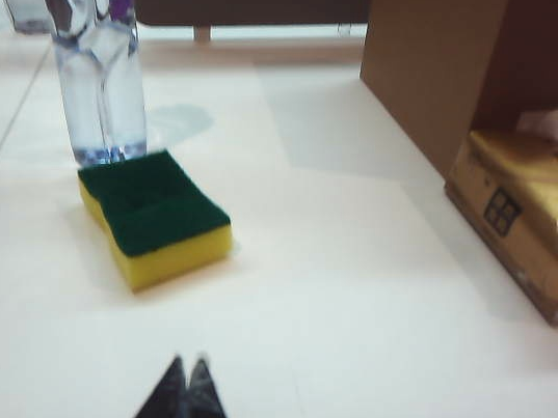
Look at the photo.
tool tip to the cardboard box located at [454, 53] = 35 centimetres.
tool tip to the sponge located at [156, 218] = 20 centimetres.
